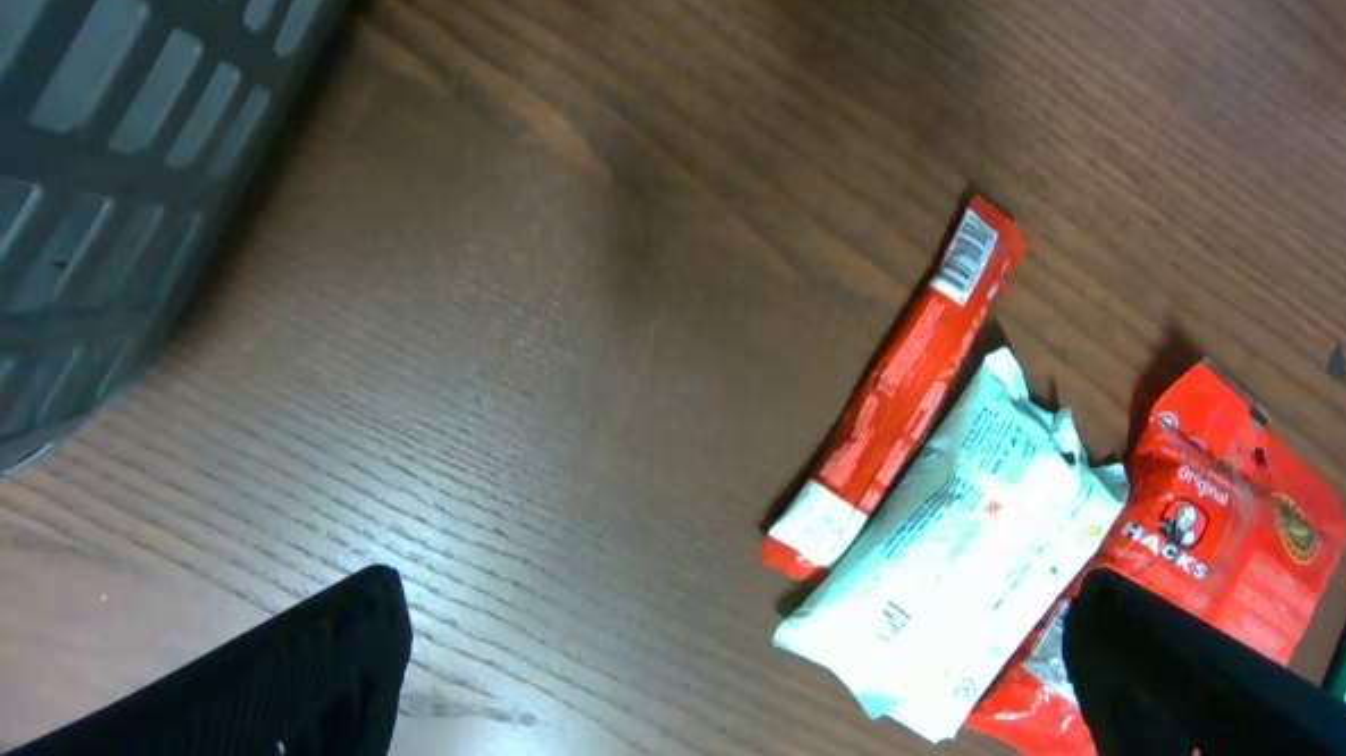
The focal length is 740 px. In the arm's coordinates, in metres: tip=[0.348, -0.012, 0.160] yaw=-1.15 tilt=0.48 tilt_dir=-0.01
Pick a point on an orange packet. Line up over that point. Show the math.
Orange packet: pixel (1229, 536)
Spot straight below the gripper: (625, 434)
Error right in the image ≈ 0.218 m
Error up in the image ≈ -0.036 m
Image right, in the arm's axes = (cos(yaw), sin(yaw)) = (cos(-1.15), sin(-1.15)) = (0.408, -0.913)
Image up, in the arm's axes = (-sin(yaw), cos(yaw)) = (0.913, 0.408)
Move = error right * image right + error up * image up = 0.218 * (0.408, -0.913) + (-0.036) * (0.913, 0.408) = (0.056, -0.214) m
Goal = tip + move = (0.348, -0.012) + (0.056, -0.214) = (0.404, -0.226) m
Distance to move = sqrt(0.056^2 + (-0.214)^2) = 0.221 m
Lined up before the move (within 0.02 m)? 0.221 >= 0.02, so no
